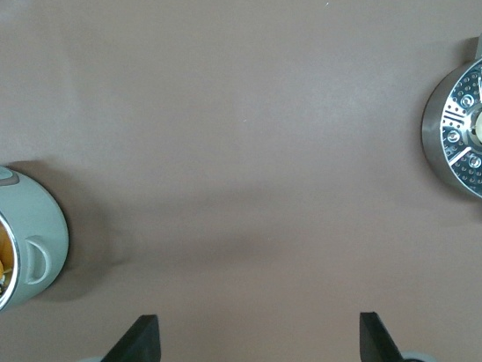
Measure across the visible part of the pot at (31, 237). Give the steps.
Real span ≈ 19.7 cm
Edge pixels: (34, 180), (34, 296)
Apparent span = 296 − 180 = 116 px
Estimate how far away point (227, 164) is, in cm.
60.8
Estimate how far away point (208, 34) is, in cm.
57.3
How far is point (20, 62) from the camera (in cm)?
58.7
